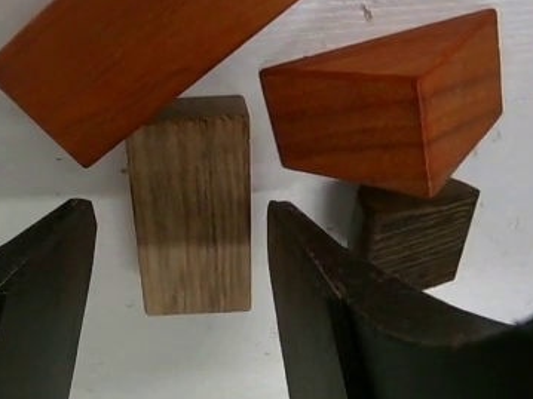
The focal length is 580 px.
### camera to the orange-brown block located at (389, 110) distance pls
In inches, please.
4.9 inches or so.

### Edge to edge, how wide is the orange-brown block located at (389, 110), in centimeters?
About 3.8 centimeters.

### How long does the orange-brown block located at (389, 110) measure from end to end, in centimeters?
My estimate is 5.7 centimeters.

